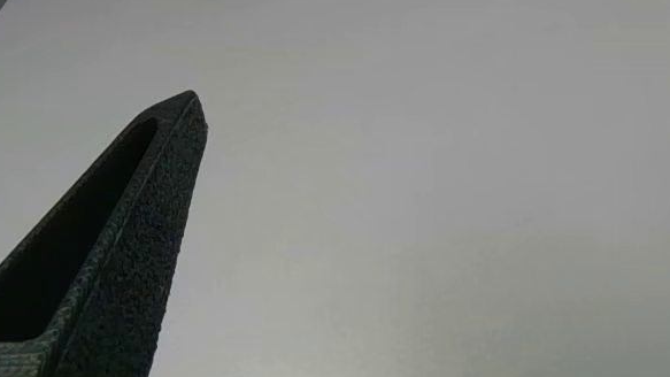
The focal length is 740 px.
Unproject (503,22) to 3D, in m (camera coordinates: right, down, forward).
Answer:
(0.082, -0.080, 0.348)

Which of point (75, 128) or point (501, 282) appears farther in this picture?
point (75, 128)

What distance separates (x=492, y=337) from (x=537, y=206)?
0.06 meters

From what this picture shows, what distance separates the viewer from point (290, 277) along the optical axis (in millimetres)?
276

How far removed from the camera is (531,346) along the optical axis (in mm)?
230

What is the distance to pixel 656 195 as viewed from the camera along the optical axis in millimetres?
255

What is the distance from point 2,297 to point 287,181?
22.6cm

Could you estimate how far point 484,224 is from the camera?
0.877 ft

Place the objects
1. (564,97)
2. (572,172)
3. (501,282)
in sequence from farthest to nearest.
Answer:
(564,97)
(572,172)
(501,282)

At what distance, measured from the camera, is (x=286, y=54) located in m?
0.37

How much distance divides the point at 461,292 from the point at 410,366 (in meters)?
0.03

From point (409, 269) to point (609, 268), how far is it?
0.07 metres

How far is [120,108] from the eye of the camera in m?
0.38

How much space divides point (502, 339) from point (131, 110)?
223 mm

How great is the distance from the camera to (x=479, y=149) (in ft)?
0.96

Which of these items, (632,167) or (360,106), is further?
(360,106)

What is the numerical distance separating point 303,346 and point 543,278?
83 mm

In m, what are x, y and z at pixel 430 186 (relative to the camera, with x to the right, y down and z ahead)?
(0.038, -0.001, 0.288)

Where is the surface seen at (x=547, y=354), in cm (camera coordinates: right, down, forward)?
(6.6, 5.2, 22.7)

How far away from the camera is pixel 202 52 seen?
395mm

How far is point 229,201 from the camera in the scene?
1.023 ft

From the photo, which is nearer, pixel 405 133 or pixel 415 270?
pixel 415 270

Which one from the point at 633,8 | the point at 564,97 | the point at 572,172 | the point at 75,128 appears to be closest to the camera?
the point at 572,172
